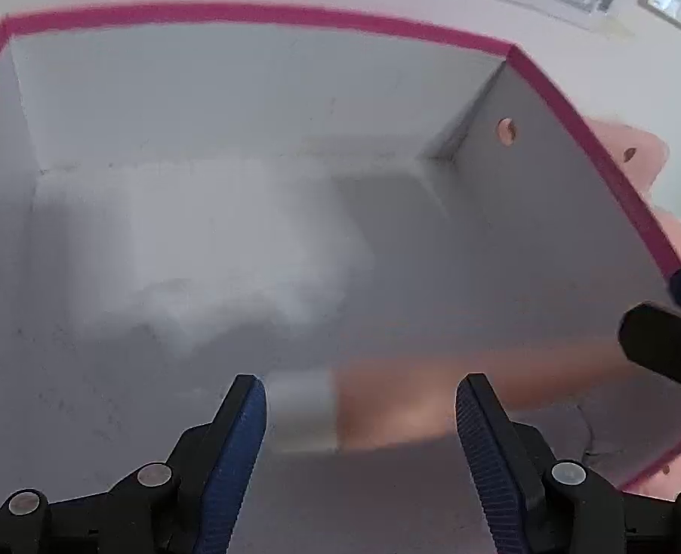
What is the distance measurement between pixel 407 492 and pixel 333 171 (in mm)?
195

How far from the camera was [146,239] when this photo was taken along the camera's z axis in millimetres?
230

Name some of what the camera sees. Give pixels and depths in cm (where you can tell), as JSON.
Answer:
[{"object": "open box", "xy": [7, 158], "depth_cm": 17.5}, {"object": "blurred copper-coloured stick", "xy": [437, 392]}]

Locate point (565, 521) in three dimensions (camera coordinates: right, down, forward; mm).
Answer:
(39, 43, 66)

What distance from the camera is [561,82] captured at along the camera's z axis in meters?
0.324

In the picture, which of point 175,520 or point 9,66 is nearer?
point 175,520

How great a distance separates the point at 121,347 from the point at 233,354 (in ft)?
0.174

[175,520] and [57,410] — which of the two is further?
[57,410]

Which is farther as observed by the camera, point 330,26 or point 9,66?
point 330,26

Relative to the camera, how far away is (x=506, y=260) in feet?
0.923

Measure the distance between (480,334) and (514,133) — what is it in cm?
12.7

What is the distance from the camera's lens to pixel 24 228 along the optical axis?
0.205 meters

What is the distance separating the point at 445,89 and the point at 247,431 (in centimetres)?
24.2

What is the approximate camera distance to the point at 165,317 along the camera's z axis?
0.690 ft

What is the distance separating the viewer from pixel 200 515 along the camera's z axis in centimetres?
6.8

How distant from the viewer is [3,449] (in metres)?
0.137

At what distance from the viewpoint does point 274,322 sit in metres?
0.224

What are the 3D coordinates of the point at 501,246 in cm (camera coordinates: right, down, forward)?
(10.4, -2.0, 28.7)
